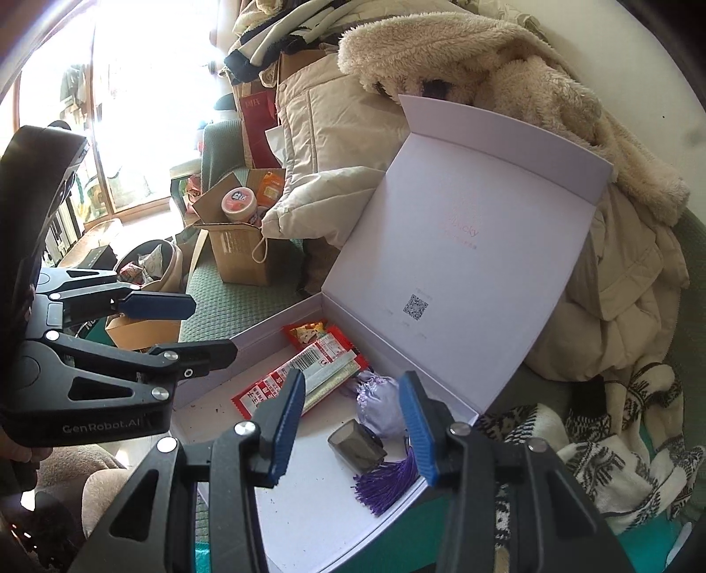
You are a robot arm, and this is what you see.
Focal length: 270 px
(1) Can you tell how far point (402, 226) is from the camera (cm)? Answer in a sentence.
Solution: Its depth is about 27.4 cm.
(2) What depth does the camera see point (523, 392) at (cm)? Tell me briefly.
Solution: Around 29.2 cm.
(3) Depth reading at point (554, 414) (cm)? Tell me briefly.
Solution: Around 19.2 cm.
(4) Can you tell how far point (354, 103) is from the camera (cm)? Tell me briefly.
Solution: Maybe 30.2 cm.
